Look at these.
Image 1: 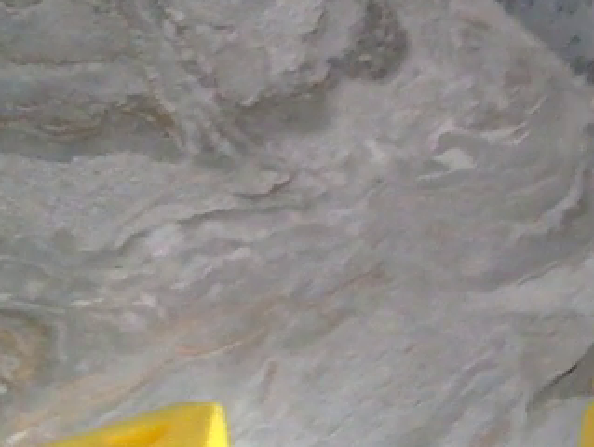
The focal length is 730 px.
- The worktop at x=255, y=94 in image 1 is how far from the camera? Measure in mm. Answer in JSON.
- {"estimate_mm": 488}
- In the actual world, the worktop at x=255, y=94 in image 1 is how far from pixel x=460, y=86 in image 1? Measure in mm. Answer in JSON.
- {"estimate_mm": 190}
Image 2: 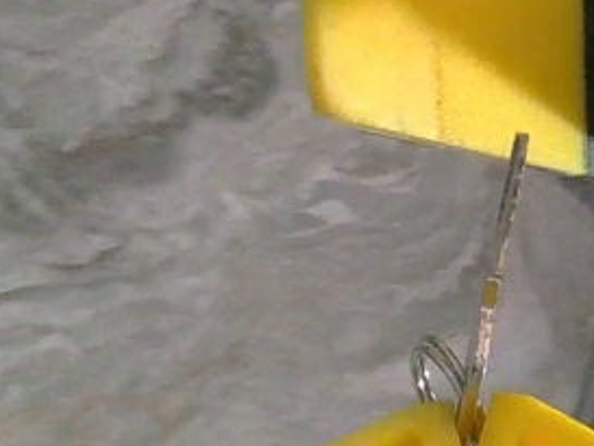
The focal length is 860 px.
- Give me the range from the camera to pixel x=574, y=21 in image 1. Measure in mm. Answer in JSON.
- {"estimate_mm": 712}
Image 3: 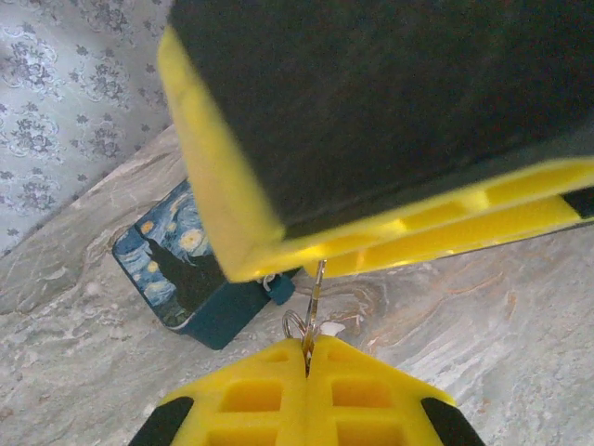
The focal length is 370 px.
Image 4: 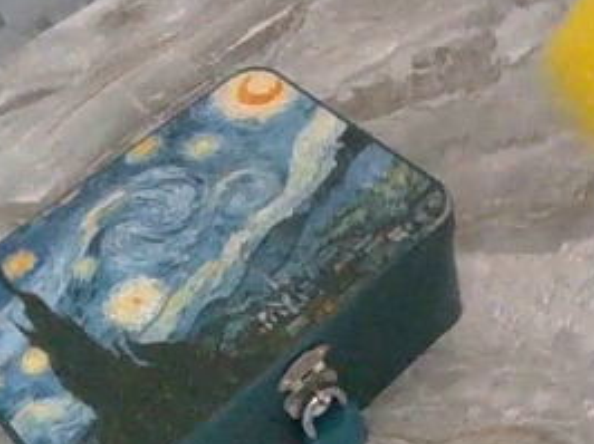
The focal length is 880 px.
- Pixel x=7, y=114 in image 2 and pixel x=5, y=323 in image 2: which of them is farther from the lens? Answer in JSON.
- {"estimate": "pixel x=7, y=114 in image 2"}
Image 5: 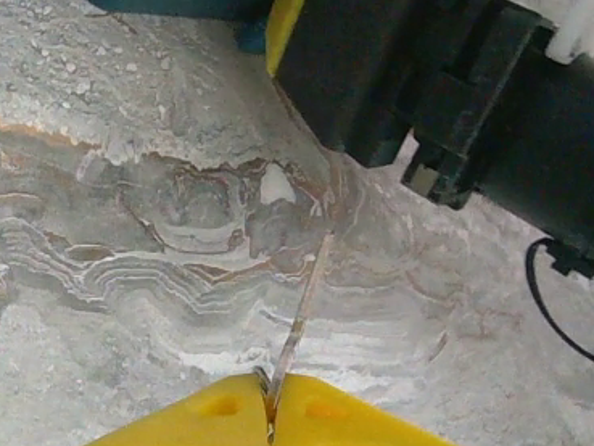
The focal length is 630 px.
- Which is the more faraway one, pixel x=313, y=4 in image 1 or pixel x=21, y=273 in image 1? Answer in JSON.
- {"estimate": "pixel x=313, y=4 in image 1"}
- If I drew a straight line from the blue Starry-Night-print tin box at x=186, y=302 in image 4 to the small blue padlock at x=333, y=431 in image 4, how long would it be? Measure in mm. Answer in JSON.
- {"estimate_mm": 75}
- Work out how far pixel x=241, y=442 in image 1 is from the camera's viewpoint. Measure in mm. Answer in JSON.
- {"estimate_mm": 359}
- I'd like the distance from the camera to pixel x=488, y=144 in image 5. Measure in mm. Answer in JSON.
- {"estimate_mm": 198}
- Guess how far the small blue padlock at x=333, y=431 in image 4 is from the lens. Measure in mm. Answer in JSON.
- {"estimate_mm": 334}
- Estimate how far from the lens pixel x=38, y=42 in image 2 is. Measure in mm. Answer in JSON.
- {"estimate_mm": 504}
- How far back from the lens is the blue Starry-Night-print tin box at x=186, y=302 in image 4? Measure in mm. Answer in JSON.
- {"estimate_mm": 325}
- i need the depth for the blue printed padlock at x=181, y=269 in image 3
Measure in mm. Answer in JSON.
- {"estimate_mm": 307}
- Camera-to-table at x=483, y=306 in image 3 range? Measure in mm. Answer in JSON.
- {"estimate_mm": 297}
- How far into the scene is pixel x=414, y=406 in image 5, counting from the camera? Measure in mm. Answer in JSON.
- {"estimate_mm": 336}
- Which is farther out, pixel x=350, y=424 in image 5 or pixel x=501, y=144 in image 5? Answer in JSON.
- {"estimate": "pixel x=501, y=144 in image 5"}
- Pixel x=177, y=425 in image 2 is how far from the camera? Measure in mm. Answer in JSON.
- {"estimate_mm": 407}
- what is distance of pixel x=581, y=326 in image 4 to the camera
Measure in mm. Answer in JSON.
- {"estimate_mm": 363}
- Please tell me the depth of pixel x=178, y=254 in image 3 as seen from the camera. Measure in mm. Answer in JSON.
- {"estimate_mm": 317}
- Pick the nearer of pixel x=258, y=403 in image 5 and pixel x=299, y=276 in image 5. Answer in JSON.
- {"estimate": "pixel x=258, y=403 in image 5"}
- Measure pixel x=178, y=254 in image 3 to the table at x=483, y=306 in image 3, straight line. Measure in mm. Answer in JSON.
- {"estimate_mm": 260}
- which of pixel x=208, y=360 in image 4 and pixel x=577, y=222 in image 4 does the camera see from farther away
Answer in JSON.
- {"estimate": "pixel x=577, y=222 in image 4"}
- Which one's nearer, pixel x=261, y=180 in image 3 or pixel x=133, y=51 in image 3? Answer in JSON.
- {"estimate": "pixel x=261, y=180 in image 3"}
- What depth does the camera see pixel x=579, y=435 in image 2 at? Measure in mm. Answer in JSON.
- {"estimate_mm": 80}
